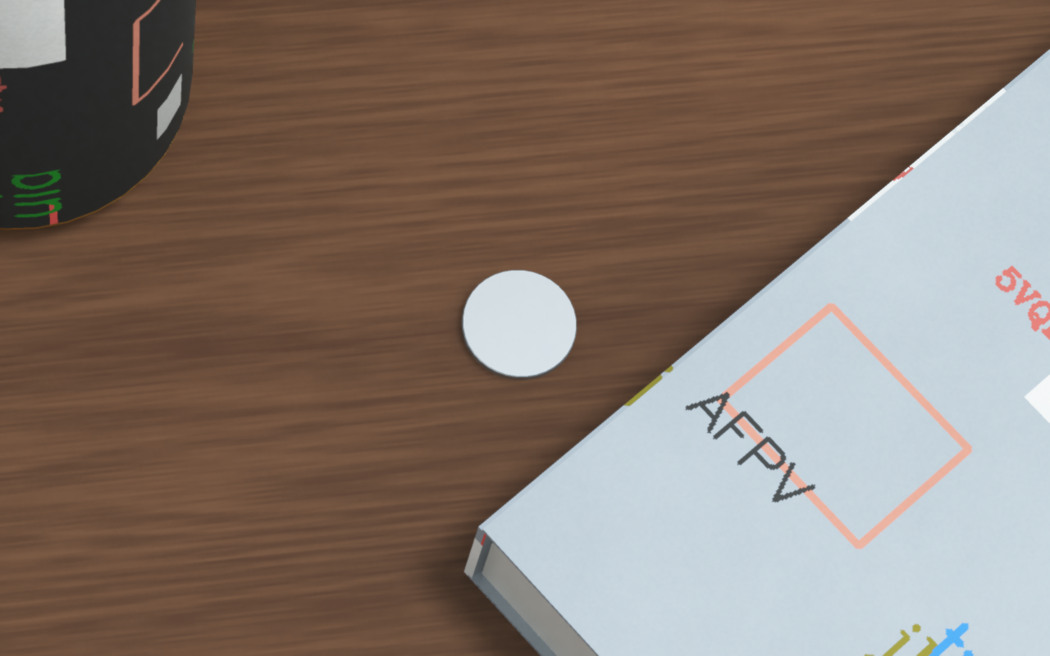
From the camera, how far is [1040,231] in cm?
63.0

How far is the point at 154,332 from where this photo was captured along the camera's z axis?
0.63 m

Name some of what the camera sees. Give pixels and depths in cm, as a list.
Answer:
- coin [518, 325]: 64.0 cm

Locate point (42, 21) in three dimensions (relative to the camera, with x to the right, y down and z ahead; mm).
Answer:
(-78, -49, 552)

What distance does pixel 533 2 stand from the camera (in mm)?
667

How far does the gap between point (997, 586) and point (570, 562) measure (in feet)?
0.25

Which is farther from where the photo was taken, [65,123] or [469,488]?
[469,488]

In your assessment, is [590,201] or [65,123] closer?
[65,123]

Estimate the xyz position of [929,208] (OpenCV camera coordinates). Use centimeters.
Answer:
(7.4, -2.2, 62.9)

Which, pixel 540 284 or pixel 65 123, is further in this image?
pixel 540 284

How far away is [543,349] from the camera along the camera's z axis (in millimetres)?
639

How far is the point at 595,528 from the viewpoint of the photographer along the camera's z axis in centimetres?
60.0

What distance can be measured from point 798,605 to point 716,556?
0.02m

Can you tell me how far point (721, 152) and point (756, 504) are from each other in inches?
3.35

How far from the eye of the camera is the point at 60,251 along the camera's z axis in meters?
0.64

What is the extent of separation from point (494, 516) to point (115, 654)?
0.07m

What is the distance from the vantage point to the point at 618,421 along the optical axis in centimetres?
60.7

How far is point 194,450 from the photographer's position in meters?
0.63
